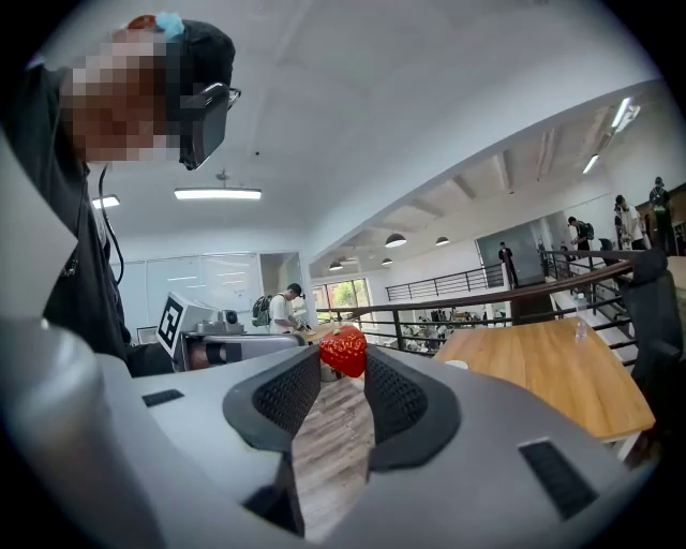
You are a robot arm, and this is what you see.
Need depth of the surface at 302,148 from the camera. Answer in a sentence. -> The range from the camera to the surface at 302,148 is 2.05 m.
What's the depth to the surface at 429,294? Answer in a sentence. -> The distance between the camera and the surface at 429,294 comes out to 6.21 m.
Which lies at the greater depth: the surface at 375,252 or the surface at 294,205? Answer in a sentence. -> In terms of distance to the camera, between the surface at 375,252 and the surface at 294,205 the larger belongs to the surface at 375,252.
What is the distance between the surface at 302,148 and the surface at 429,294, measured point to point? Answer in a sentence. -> The straight-line distance between the surface at 302,148 and the surface at 429,294 is 6.45 m.
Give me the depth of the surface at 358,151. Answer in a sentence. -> In this image, the depth of the surface at 358,151 is roughly 1.88 m.
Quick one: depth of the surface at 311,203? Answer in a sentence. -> In camera coordinates, the surface at 311,203 has a depth of 3.04 m.
